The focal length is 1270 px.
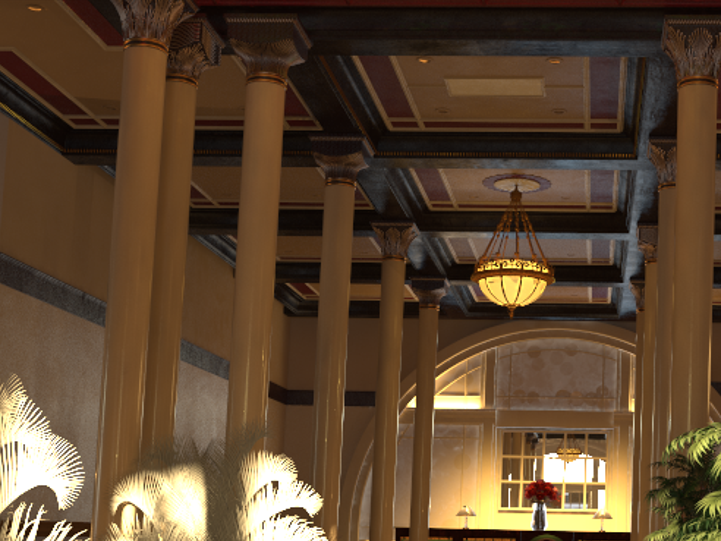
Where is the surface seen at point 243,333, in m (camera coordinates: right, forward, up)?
(-1.00, 11.60, -0.58)

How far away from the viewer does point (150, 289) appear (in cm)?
1114

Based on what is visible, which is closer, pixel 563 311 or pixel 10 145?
pixel 10 145

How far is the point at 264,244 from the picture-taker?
11.8 metres

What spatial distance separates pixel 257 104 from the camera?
39.4 ft

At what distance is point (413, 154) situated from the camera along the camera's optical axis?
16.1m

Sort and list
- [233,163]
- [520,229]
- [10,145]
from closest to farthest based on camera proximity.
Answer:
[10,145]
[233,163]
[520,229]

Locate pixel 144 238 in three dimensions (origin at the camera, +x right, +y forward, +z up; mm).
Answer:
(-1776, 11122, 244)

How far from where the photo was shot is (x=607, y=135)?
612 inches

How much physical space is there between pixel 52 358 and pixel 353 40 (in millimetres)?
6433

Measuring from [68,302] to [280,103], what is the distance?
6070mm

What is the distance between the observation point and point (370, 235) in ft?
66.5

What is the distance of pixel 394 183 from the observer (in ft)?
57.5

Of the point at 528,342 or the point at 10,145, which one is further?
the point at 528,342

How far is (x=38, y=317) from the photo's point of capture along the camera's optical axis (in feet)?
53.2

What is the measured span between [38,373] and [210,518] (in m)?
5.86

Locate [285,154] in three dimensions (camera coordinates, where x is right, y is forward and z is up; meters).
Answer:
(-0.91, 16.40, 1.41)

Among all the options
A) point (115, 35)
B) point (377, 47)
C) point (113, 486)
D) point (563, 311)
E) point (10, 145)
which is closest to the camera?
point (113, 486)

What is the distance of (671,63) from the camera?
12.4 metres

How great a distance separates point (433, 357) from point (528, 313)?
448 centimetres

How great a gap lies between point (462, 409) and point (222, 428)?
595cm

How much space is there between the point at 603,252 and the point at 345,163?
7972 mm
